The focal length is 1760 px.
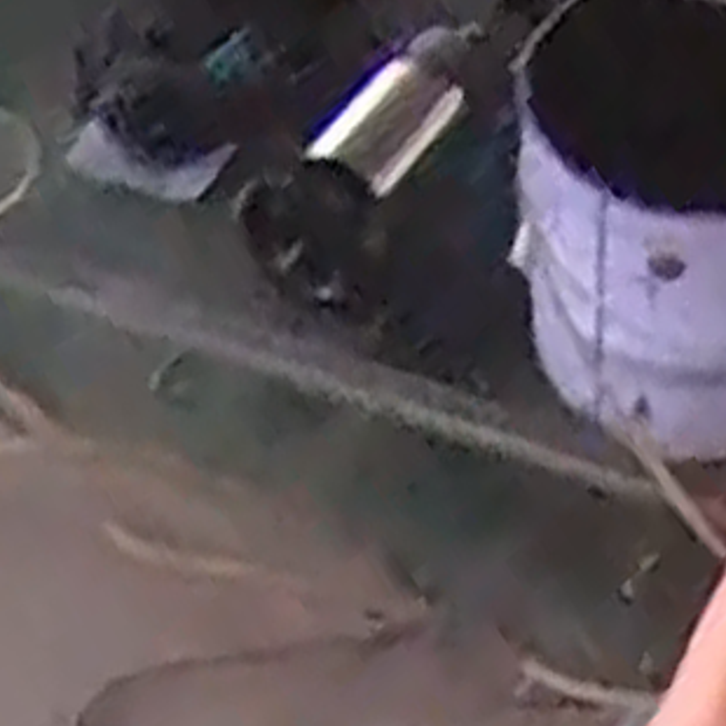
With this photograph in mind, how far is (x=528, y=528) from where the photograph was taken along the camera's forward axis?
160.5cm

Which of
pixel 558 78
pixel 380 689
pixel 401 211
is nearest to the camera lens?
pixel 558 78

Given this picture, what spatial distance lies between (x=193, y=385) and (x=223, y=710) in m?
0.381

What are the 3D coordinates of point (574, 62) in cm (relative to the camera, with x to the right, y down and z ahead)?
(16.7, -23.8, 138.2)

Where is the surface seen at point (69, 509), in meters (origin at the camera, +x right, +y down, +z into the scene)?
(-0.299, 0.149, 1.835)

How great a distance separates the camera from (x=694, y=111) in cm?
138.9

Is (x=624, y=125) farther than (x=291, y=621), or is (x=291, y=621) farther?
(x=291, y=621)

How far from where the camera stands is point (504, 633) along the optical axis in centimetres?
155.2

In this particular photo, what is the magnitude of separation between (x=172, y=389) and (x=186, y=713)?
0.373m

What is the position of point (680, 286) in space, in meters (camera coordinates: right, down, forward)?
(0.262, -0.063, 1.444)

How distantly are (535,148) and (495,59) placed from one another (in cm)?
49.1

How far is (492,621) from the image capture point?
5.103ft

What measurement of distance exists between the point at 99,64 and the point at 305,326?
437 mm

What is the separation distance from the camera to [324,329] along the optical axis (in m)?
1.677

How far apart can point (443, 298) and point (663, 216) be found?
410 millimetres

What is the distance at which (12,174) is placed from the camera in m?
1.900

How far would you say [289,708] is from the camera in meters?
1.526

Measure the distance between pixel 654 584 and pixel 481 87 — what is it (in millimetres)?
589

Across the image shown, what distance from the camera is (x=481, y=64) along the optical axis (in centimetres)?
187.6

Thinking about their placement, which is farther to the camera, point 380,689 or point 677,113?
point 380,689

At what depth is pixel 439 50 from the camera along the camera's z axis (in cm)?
187.2

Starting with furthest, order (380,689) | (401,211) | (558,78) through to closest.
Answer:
(401,211) > (380,689) > (558,78)

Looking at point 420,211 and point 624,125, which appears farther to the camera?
point 420,211
